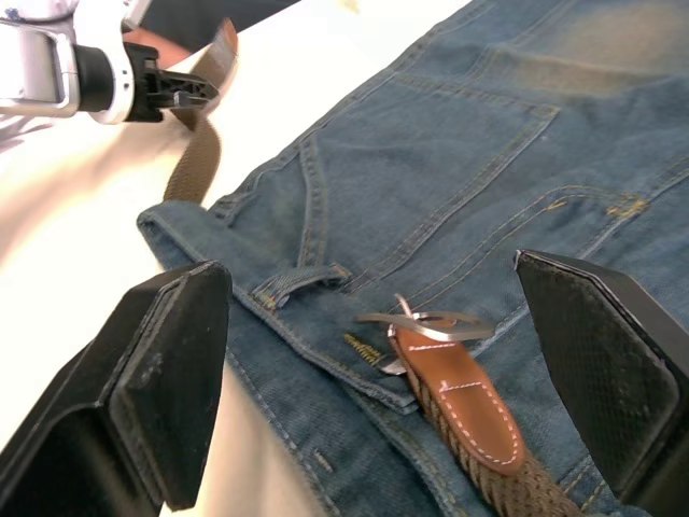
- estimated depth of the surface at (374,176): 11 inches.
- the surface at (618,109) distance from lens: 10 inches.
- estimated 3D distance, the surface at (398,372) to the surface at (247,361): 3 inches.
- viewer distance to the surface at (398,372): 6 inches.
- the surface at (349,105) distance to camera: 14 inches.
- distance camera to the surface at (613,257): 7 inches.
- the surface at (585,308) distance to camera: 3 inches.
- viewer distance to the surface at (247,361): 7 inches.
